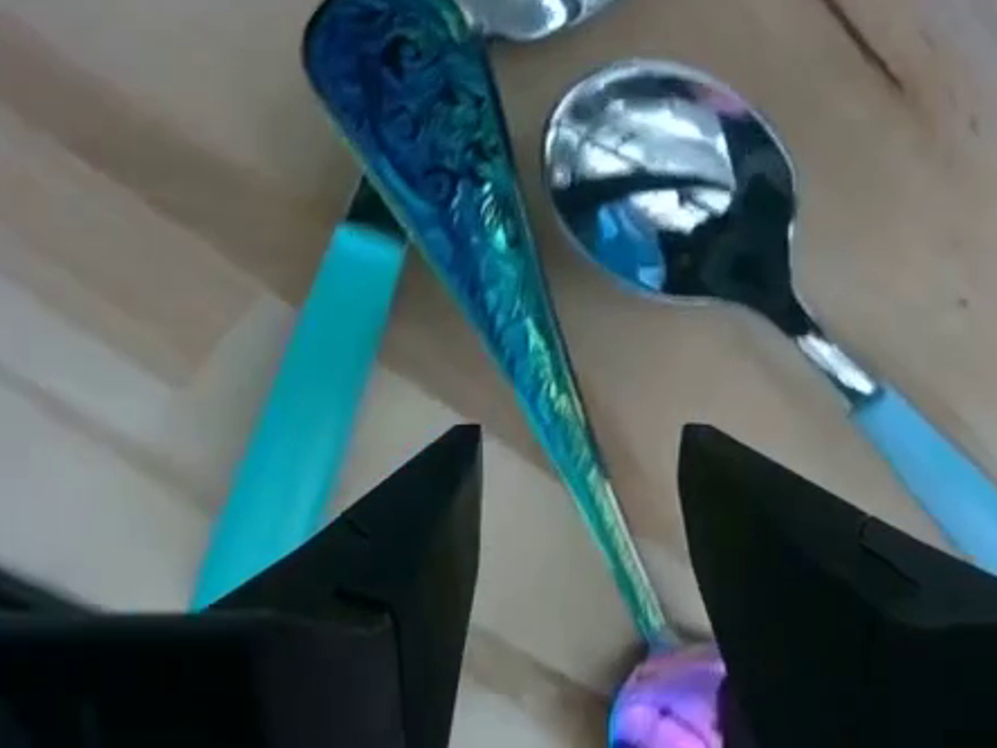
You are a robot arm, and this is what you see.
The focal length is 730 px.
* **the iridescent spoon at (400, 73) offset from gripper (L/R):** 2.5 cm to the left
